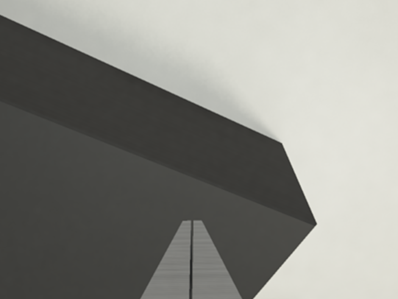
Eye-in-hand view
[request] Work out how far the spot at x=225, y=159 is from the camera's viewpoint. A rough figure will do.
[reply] The depth is 0.16 metres.
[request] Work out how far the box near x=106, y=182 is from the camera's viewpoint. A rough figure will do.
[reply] The depth is 0.14 metres.
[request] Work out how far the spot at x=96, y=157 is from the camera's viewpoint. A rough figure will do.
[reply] The depth is 0.13 metres.
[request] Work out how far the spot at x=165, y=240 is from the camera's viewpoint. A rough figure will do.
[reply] The depth is 0.15 metres.
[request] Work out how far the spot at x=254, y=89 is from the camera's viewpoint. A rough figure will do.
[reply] The depth is 0.19 metres.
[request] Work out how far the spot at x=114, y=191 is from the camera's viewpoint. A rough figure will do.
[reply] The depth is 0.14 metres.
